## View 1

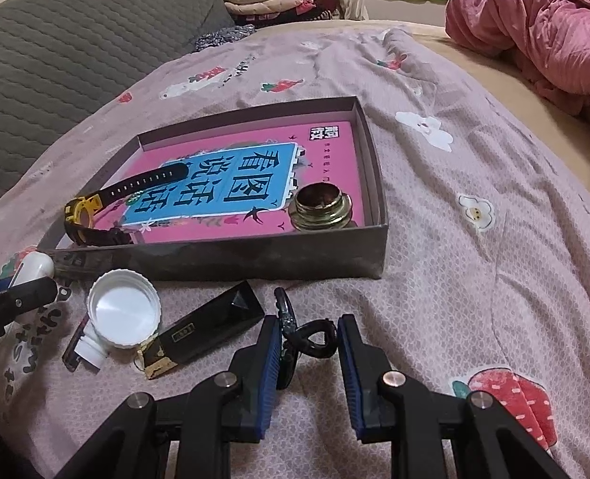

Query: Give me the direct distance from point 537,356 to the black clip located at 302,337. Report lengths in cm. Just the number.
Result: 13.5
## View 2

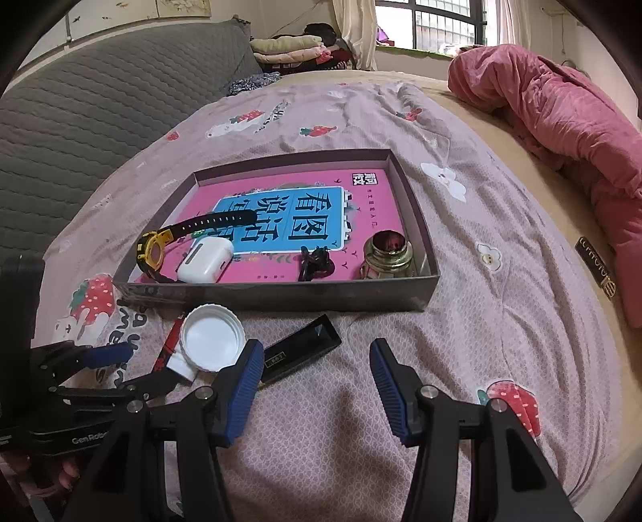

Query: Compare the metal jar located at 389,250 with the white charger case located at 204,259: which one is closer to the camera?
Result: metal jar
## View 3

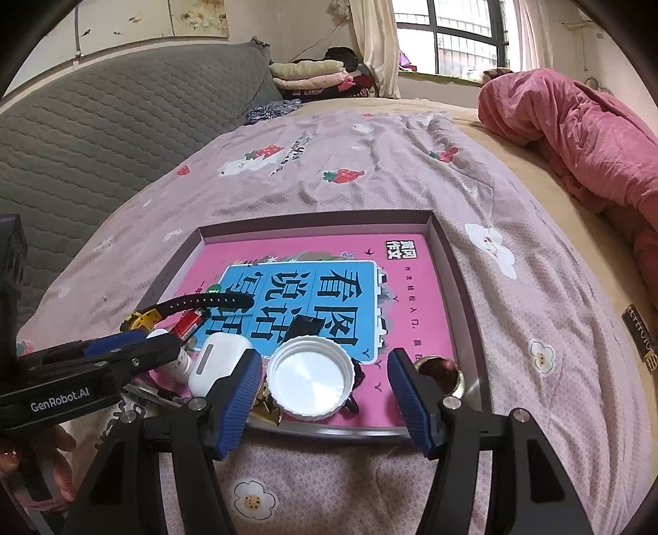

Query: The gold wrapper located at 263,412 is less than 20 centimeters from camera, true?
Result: yes
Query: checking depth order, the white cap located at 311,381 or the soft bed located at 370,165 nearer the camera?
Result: white cap
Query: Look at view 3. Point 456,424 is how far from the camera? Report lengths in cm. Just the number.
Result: 6.2
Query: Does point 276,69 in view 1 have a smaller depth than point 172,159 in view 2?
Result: no
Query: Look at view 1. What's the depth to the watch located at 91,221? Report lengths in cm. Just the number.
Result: 24.6
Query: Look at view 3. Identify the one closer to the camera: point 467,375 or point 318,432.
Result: point 318,432
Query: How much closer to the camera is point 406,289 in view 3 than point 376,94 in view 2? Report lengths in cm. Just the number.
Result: 36.2
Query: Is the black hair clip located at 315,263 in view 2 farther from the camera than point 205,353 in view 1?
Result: yes
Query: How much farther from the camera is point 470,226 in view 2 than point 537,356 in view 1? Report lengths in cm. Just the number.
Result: 11.1
